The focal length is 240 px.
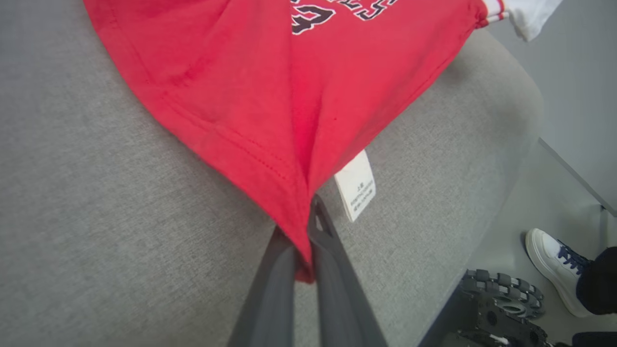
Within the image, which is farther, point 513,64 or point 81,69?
point 513,64

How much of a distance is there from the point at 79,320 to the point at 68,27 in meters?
0.193

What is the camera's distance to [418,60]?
0.619ft

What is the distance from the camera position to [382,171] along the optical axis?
189mm

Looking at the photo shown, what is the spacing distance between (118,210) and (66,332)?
56 millimetres

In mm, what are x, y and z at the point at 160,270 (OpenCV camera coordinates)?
(-74, 44, 116)

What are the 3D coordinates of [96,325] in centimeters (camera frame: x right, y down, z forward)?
(-9.4, 6.3, 10.0)

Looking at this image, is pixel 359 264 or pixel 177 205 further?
pixel 359 264

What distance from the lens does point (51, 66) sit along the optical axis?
138 millimetres

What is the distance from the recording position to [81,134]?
0.414ft

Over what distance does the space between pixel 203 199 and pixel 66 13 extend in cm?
18.2

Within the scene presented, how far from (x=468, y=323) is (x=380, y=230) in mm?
344

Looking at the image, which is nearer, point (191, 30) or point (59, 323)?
point (59, 323)

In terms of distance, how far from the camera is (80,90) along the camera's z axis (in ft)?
0.447

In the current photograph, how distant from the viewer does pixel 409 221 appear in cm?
18.3

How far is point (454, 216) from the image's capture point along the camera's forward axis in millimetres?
204

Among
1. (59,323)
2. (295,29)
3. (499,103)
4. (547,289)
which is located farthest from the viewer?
(547,289)

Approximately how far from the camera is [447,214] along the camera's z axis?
20.1 cm

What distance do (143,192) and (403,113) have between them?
0.710 feet

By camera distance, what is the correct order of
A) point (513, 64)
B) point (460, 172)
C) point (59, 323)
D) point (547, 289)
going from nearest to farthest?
1. point (59, 323)
2. point (460, 172)
3. point (513, 64)
4. point (547, 289)

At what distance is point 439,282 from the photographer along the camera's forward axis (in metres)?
0.176

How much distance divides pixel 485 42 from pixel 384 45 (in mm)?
304

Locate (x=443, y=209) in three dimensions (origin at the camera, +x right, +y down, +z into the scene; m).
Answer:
(0.116, 0.023, 0.201)
